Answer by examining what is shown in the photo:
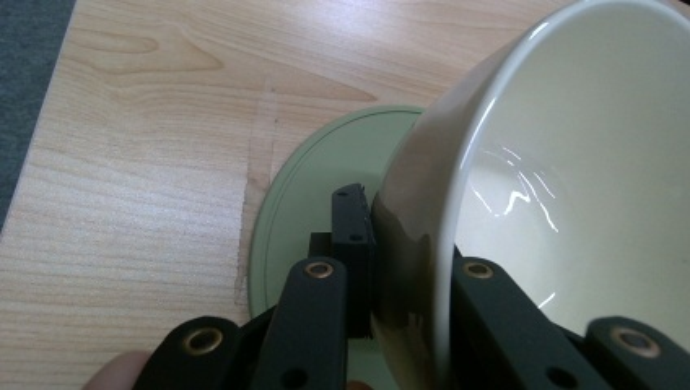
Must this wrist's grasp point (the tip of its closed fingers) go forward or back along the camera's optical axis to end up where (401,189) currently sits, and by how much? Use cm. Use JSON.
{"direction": "back", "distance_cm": 2.9}

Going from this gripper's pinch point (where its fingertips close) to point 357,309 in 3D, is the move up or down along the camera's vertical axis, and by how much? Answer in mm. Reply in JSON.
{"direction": "down", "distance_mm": 19}

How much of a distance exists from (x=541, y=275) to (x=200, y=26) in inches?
7.51

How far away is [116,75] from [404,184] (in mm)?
119

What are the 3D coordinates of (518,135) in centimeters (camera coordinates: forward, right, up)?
(15.5, 7.6, 2.6)

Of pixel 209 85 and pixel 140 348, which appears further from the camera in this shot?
pixel 209 85

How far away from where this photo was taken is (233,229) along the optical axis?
13.1 cm

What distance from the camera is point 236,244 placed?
130mm

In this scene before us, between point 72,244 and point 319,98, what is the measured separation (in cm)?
10.8

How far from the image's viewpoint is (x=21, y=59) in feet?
2.25

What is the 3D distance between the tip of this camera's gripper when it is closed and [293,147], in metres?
0.06

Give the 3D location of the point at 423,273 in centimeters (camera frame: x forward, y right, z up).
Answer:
(6.9, 1.5, -1.5)

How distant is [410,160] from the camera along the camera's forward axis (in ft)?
0.28

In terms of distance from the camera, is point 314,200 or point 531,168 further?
point 531,168

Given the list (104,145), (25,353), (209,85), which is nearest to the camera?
(25,353)

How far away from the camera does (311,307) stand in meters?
0.06

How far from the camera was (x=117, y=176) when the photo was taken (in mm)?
122

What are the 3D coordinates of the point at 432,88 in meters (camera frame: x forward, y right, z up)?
(0.188, 0.046, 0.057)

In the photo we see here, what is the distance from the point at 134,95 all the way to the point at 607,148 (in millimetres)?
197

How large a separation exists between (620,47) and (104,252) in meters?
0.17

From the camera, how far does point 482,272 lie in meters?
0.07

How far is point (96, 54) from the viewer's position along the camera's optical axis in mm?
131

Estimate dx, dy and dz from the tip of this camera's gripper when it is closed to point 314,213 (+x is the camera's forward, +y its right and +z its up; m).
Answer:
(0.026, -0.021, 0.000)

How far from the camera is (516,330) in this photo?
0.06 metres

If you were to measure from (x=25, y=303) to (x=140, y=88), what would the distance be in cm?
8.0

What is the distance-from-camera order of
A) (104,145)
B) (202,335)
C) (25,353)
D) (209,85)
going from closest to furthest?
(202,335)
(25,353)
(104,145)
(209,85)
